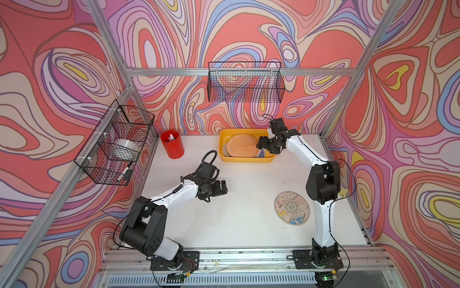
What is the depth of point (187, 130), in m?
1.234
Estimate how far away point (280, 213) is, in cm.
87.9
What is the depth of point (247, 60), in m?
0.897
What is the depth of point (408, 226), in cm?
66.5
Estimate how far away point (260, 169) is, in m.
1.074
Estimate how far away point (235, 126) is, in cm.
122.2
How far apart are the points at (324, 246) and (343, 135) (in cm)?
69.1
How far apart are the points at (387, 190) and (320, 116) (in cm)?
58.3
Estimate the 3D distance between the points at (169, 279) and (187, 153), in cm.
65.2
